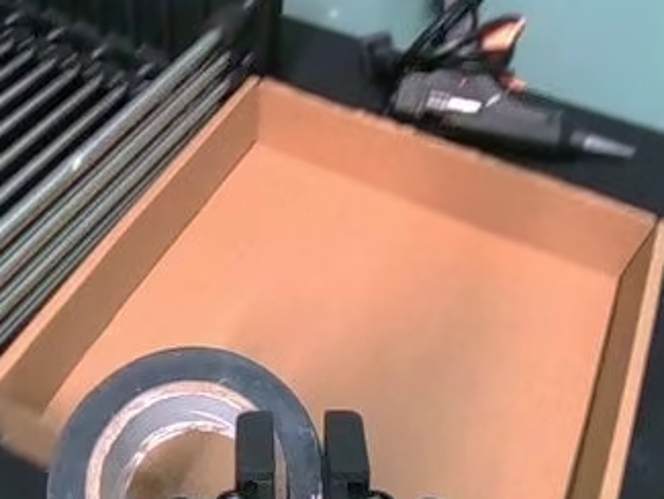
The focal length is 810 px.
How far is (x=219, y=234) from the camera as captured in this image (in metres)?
0.373

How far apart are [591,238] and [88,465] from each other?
25.8 centimetres

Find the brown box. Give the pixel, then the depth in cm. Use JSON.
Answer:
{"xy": [409, 299], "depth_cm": 35.9}

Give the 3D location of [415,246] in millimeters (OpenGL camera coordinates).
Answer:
(38, 2, -380)

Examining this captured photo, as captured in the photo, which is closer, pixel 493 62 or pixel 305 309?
pixel 305 309

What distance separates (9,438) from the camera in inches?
11.28

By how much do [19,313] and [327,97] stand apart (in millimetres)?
225

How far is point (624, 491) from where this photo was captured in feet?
1.019

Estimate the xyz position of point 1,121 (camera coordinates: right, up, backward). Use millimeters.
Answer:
(-172, 66, -403)

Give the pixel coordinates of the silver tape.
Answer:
[86, 487]

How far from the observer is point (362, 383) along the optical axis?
1.074 ft

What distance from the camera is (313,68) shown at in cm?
47.0

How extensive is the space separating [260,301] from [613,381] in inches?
5.64

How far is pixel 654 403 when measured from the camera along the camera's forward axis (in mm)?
337

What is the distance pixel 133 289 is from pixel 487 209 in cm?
16.6

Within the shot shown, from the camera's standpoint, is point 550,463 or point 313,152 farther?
point 313,152

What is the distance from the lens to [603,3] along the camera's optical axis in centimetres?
41.7

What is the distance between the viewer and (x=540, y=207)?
14.53 inches

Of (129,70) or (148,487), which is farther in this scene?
(129,70)
